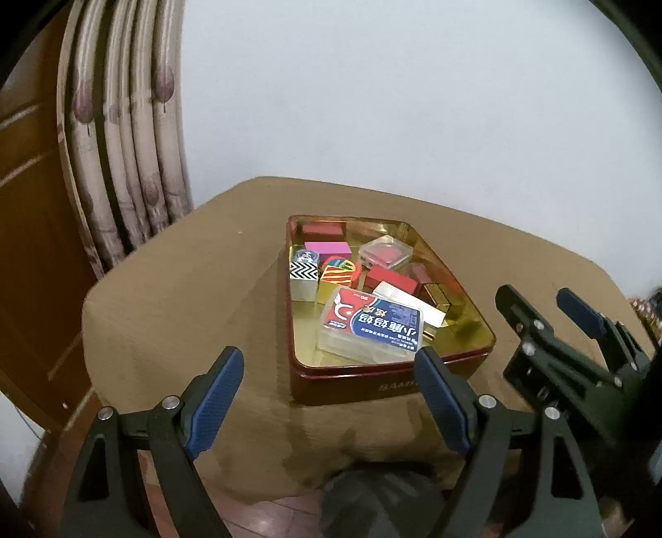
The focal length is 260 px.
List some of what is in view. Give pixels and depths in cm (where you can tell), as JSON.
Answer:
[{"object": "tan tablecloth", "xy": [174, 315], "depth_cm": 24.2}, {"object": "dark red tin", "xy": [352, 383], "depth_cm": 16.0}, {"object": "clear plastic box", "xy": [370, 327]}]

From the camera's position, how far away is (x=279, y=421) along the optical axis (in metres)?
0.17

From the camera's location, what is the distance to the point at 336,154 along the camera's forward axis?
2.035 feet

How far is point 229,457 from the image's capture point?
0.15 m

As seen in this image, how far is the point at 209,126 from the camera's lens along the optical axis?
65.4 centimetres

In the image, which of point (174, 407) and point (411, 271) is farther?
point (411, 271)

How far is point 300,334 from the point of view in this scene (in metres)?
0.24

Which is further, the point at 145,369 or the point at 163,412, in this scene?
the point at 145,369

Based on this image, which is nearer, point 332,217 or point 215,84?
point 332,217

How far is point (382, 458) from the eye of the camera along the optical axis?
15.5 cm

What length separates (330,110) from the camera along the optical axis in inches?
21.58

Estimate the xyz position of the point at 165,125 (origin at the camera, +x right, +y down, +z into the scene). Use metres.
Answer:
(-0.551, -0.534, 0.608)

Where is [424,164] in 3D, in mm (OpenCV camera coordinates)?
(244, -299, 565)

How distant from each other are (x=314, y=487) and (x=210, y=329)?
0.574 feet

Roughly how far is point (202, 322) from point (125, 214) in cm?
67.0

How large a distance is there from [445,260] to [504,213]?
14.97 inches

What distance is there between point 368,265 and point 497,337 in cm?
18.4

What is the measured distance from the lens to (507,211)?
54.7cm
